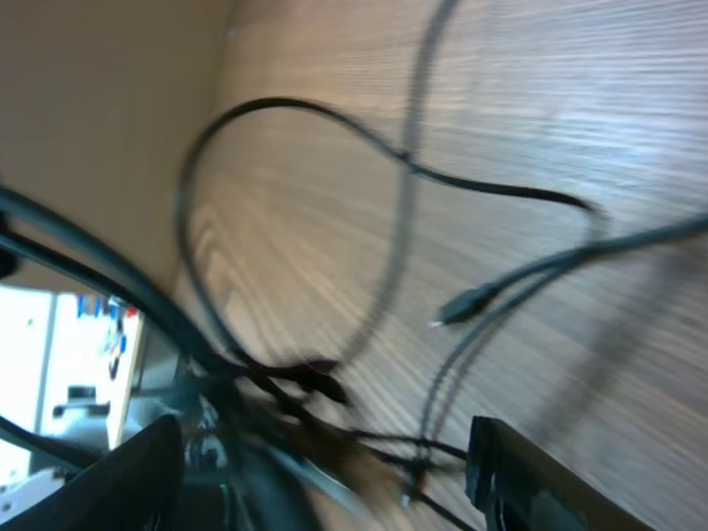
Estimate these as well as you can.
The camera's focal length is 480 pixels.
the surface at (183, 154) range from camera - 32.2 in
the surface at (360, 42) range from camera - 15.4 in
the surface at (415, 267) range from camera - 11.7 in
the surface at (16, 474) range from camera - 90.9 in
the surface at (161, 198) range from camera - 32.5 in
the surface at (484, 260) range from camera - 9.9 in
